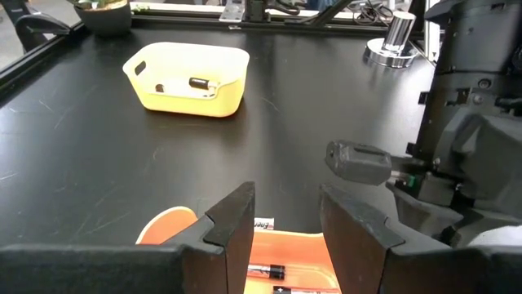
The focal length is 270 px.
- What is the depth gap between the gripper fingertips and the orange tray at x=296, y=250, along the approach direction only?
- About 2.9 in
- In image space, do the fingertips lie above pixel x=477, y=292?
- Yes
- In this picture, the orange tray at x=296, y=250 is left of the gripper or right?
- Right
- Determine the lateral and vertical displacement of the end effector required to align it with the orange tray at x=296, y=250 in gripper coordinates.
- Right by 0.6 in, then down by 3.5 in
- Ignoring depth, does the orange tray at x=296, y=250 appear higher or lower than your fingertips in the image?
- Lower
